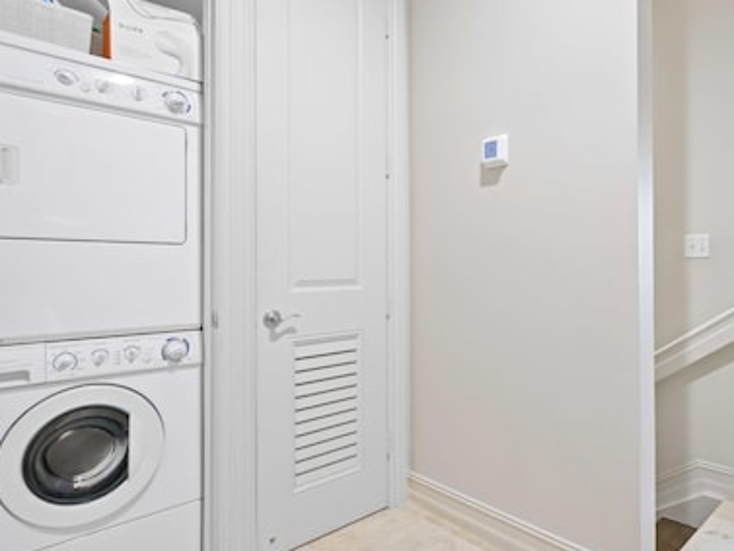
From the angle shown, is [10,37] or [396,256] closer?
[10,37]

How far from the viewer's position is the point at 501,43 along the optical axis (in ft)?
6.12

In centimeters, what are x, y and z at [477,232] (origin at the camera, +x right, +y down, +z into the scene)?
(45, -17, 198)

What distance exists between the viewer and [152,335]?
184 centimetres

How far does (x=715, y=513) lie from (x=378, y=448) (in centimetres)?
149

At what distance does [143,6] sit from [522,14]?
1.31m

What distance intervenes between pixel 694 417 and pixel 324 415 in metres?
1.74

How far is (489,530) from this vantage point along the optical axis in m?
1.92

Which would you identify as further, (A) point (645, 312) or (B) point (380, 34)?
(B) point (380, 34)

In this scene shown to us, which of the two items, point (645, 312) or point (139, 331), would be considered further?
point (139, 331)

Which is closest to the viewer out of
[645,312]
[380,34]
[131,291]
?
[645,312]

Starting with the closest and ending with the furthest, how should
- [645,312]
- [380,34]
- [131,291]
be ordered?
[645,312], [131,291], [380,34]

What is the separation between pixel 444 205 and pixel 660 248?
1.16 meters

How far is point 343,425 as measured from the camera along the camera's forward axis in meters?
2.14

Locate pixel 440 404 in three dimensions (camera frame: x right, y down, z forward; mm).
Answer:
(334, 554, 2179)

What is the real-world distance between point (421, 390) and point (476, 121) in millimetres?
1188

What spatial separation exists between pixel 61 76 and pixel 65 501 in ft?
4.15

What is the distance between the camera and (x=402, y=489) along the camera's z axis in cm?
230

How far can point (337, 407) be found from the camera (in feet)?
6.97

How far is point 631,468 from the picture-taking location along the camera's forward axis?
148 cm

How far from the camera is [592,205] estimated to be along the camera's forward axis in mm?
1569

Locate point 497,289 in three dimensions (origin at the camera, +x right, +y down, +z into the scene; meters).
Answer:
(0.51, 0.05, 1.91)

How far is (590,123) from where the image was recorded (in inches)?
61.6
